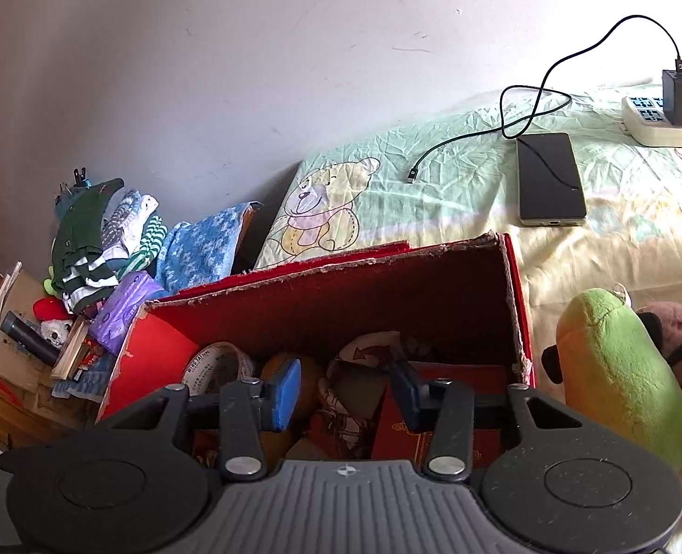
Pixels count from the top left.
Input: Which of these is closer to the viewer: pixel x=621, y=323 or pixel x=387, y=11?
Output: Pixel x=621, y=323.
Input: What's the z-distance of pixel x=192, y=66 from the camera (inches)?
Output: 19.9 in.
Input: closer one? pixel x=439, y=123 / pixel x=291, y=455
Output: Pixel x=291, y=455.
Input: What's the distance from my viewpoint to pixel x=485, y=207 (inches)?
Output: 13.9 in.
